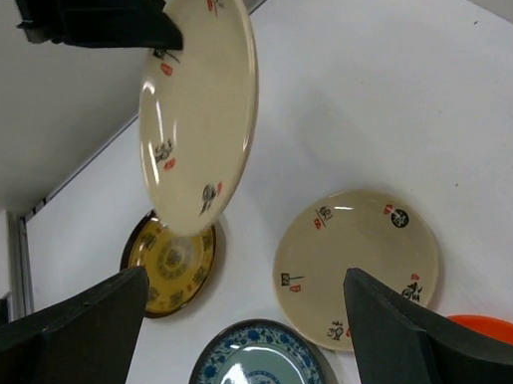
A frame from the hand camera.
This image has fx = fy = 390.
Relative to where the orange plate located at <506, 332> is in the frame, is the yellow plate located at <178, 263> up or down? Up
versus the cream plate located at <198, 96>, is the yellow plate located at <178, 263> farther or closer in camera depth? Farther
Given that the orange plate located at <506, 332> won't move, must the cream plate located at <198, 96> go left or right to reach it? Right
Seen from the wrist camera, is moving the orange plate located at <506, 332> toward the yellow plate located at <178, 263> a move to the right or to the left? Left
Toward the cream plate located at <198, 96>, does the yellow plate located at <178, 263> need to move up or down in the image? Up
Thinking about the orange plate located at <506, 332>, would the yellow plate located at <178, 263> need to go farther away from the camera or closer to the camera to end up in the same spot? Closer
